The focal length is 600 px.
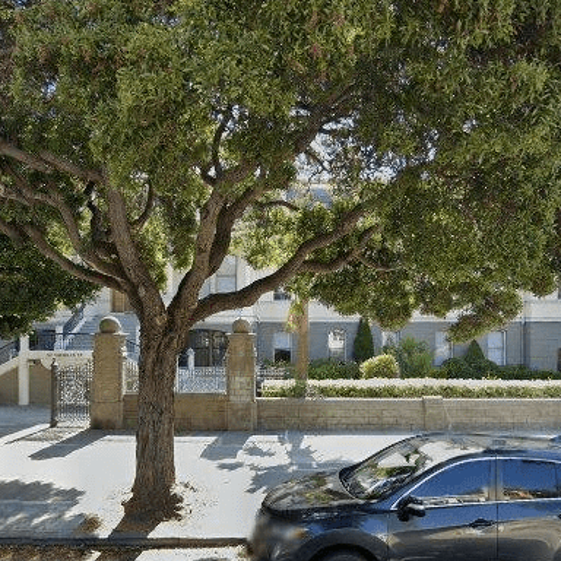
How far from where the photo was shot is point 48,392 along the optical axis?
2026 cm

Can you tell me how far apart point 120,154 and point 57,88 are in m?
0.89

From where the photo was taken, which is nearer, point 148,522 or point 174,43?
point 174,43

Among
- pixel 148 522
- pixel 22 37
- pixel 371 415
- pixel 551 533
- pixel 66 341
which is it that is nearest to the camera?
pixel 551 533

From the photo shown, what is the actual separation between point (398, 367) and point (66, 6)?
55.8 feet

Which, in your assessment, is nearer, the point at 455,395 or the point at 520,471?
the point at 520,471

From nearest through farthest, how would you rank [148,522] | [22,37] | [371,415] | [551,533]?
[551,533] → [22,37] → [148,522] → [371,415]

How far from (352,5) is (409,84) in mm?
1536

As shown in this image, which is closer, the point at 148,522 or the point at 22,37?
the point at 22,37

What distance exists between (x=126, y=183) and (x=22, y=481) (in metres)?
6.46

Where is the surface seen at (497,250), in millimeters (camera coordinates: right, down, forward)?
(2696, -357, 7480)

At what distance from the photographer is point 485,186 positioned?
7.45 meters

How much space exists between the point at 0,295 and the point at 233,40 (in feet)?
29.6

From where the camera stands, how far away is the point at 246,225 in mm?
12472

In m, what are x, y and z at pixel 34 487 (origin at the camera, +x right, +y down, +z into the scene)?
(-4.09, 3.44, 9.77)

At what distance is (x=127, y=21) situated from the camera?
6281mm

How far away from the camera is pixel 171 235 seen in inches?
461

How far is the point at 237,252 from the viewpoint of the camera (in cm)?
1346

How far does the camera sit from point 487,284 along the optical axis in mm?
8680

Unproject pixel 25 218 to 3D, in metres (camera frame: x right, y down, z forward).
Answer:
(-3.72, -0.88, 8.95)

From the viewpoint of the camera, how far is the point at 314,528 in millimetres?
5175

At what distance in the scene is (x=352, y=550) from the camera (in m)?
5.19

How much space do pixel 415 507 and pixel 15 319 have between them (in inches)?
446
